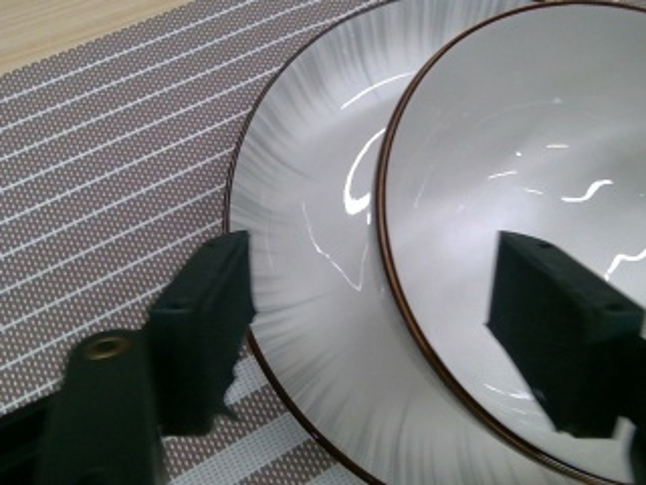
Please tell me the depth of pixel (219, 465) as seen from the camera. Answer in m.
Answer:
0.15 metres
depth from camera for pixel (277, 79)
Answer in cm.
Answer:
15 centimetres
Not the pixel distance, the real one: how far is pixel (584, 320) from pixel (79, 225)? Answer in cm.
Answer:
17 centimetres
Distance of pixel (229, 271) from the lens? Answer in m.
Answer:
0.09 metres
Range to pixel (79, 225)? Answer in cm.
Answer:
17 centimetres
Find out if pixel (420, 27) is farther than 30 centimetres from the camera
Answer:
No
